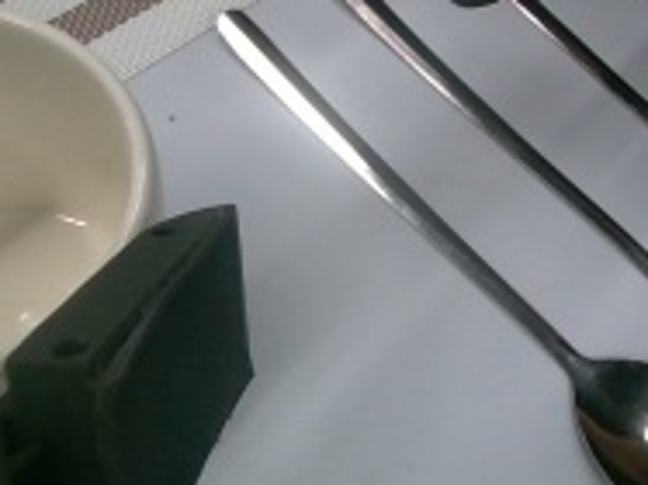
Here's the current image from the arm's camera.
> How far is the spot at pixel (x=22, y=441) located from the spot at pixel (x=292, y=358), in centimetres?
roughly 11.1 cm
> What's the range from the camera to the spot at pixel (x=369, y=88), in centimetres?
roughly 21.1 cm
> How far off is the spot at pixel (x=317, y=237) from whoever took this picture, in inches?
roughly 7.6 in
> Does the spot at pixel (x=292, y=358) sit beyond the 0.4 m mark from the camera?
no
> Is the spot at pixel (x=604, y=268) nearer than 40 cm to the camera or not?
yes
